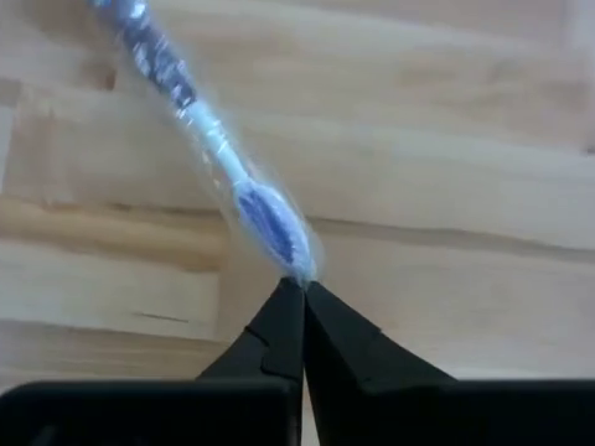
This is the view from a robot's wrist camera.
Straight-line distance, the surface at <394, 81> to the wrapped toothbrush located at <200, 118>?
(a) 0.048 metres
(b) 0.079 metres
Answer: (b) 0.079 metres
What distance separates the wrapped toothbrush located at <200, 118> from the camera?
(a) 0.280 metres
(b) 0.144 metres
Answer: (b) 0.144 metres
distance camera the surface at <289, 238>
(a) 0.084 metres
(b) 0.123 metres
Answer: (b) 0.123 metres
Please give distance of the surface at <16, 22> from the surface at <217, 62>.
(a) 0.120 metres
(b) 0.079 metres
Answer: (b) 0.079 metres
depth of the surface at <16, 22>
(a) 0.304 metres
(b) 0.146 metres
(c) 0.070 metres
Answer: (b) 0.146 metres
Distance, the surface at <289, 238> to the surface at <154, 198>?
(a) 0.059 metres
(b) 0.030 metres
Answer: (a) 0.059 metres
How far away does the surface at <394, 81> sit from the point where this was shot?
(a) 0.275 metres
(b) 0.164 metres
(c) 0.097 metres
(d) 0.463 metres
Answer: (b) 0.164 metres
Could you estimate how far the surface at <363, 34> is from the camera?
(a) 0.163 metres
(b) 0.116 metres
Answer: (a) 0.163 metres
